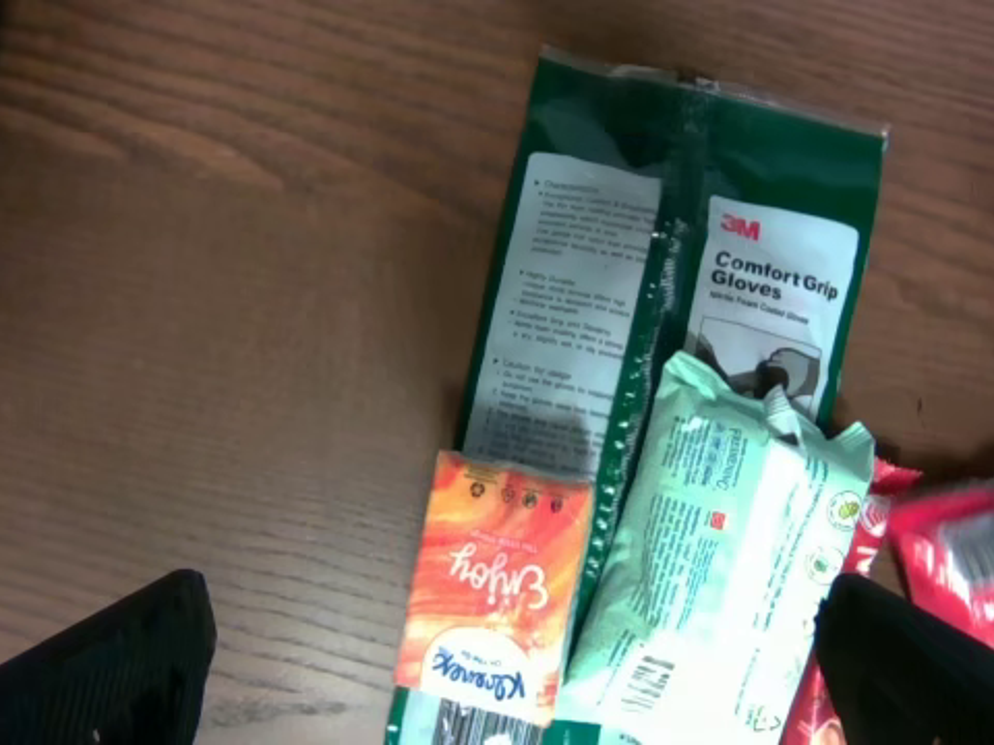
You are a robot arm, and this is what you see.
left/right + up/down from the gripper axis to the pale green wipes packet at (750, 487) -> right by 7.6 cm / down by 5.3 cm
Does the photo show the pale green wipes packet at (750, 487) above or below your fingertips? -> above
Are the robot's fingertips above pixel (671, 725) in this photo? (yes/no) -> yes
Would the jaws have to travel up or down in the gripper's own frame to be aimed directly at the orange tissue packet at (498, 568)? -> down
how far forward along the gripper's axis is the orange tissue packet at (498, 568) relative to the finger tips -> approx. 8.5 cm
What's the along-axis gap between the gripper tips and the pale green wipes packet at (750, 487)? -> approx. 10.4 cm
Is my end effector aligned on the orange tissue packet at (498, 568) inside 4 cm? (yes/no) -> no
